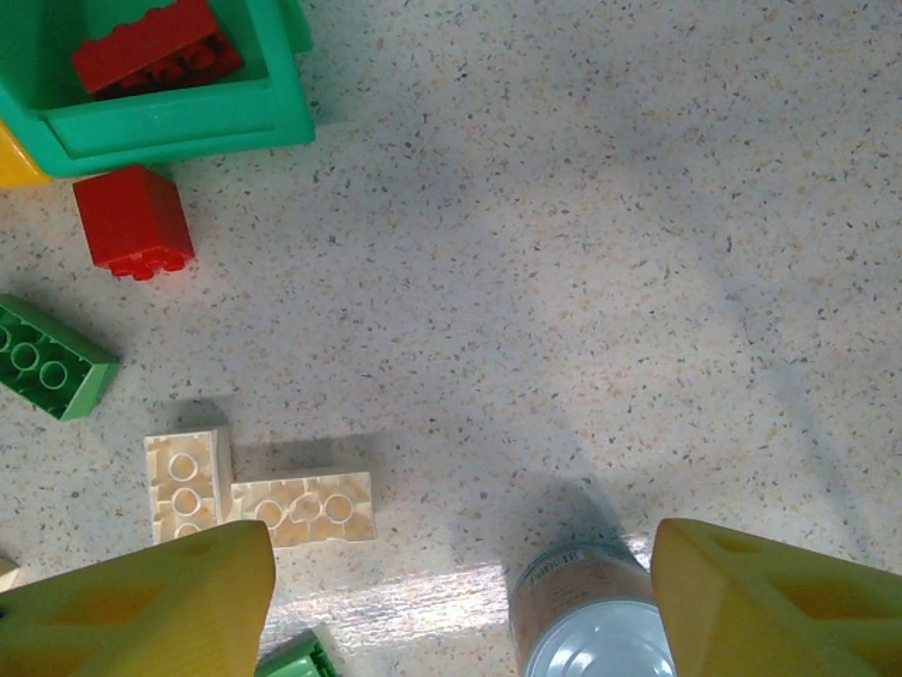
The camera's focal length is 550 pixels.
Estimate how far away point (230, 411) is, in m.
0.272
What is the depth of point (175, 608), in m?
0.064
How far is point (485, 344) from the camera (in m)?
0.268
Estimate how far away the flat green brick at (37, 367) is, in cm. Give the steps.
Real span ≈ 3.7 cm
Edge pixels: (20, 395), (64, 325)
Span in pixels = sqrt((64 - 20)^2 + (395 - 325)^2) = 83 px
Depth = focal length * real span / span in pixels = 550 * 3.7 / 83 = 24.5 cm
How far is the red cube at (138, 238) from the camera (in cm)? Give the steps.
Real span ≈ 5.0 cm
Edge pixels: (119, 169), (149, 278)
Span in pixels = sqrt((149 - 119)^2 + (278 - 169)^2) = 113 px
Depth = focal length * real span / span in pixels = 550 * 5.0 / 113 = 24.3 cm
